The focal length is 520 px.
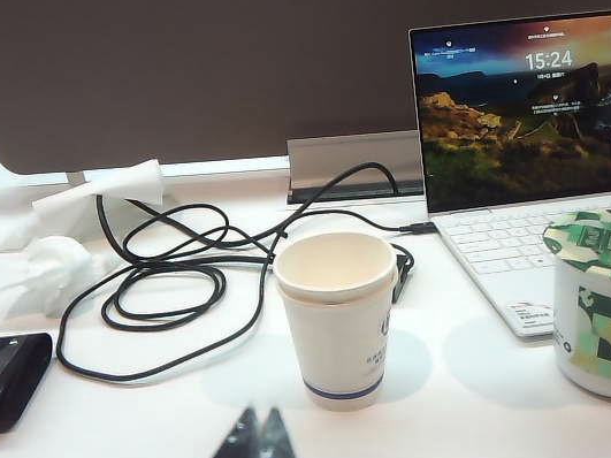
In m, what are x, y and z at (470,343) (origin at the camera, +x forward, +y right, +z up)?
(0.382, 0.120, -0.083)

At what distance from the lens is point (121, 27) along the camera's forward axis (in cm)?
68.0

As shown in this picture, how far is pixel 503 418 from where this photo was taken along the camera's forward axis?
1.042 feet

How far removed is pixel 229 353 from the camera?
15.65 inches

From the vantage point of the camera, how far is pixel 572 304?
12.02 inches

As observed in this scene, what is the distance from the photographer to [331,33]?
67.7cm

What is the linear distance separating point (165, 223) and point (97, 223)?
0.075 metres

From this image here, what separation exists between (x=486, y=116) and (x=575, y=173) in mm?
118

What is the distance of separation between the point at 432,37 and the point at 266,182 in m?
0.296

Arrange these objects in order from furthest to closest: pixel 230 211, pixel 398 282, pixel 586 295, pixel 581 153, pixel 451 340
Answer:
1. pixel 230 211
2. pixel 581 153
3. pixel 398 282
4. pixel 451 340
5. pixel 586 295

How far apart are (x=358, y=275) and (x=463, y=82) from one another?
31.7cm

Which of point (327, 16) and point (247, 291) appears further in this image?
point (327, 16)

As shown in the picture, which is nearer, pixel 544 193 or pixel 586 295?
pixel 586 295

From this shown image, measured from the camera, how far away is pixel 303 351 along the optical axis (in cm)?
32.1

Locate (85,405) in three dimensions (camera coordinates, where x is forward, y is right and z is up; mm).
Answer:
(363, -150, -120)

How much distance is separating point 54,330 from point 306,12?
47.4 cm

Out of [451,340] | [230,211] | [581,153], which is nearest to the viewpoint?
[451,340]

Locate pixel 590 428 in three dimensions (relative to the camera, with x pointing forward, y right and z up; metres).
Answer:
(0.304, 0.165, -0.116)

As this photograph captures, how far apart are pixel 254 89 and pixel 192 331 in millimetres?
397

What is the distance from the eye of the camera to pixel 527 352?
367mm

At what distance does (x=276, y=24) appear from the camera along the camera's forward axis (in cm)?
67.4

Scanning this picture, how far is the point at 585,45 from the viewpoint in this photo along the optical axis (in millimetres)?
560
